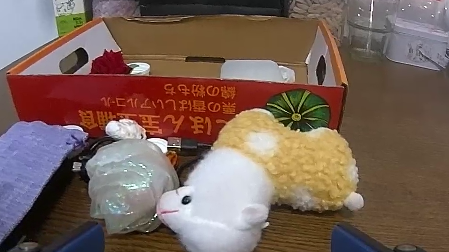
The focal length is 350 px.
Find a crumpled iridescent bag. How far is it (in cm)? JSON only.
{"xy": [129, 179], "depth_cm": 20.9}
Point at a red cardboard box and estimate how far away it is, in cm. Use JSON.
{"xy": [172, 104], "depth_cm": 29.6}
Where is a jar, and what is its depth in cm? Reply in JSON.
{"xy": [317, 1], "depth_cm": 53.2}
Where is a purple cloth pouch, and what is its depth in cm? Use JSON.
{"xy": [12, 175], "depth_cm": 23.9}
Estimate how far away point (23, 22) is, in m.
0.827
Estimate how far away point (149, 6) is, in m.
0.605
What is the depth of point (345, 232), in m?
0.119
